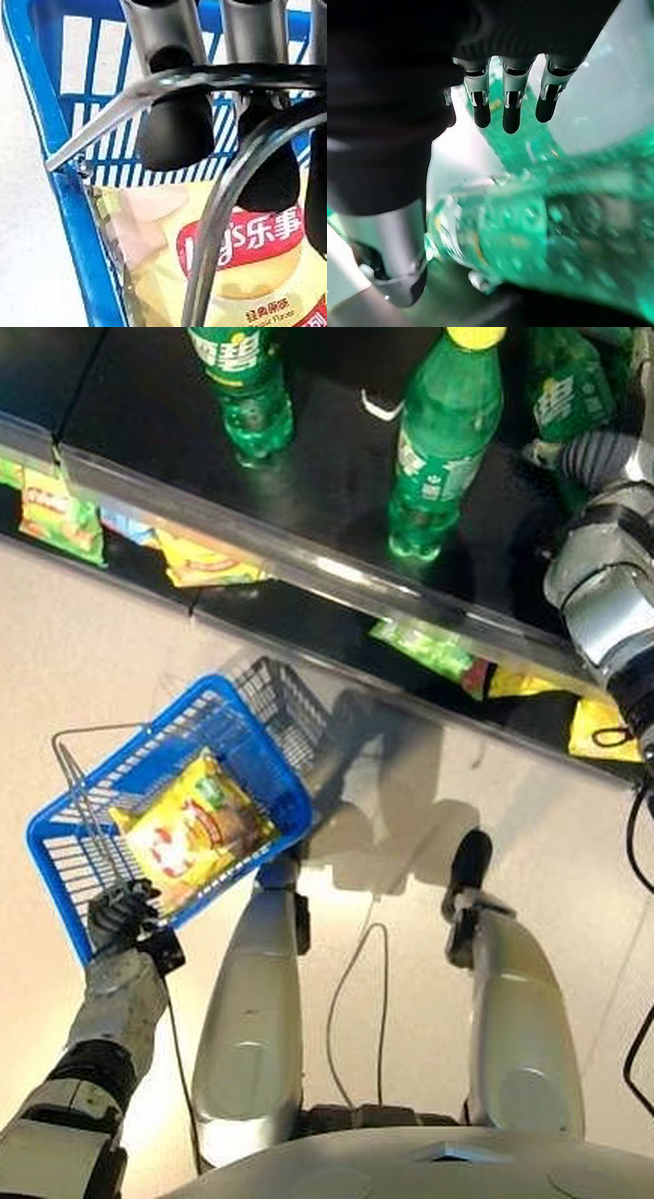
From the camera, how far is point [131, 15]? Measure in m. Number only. 0.125
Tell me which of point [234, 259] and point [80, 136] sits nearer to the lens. point [80, 136]
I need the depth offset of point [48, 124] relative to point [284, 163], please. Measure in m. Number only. 0.105
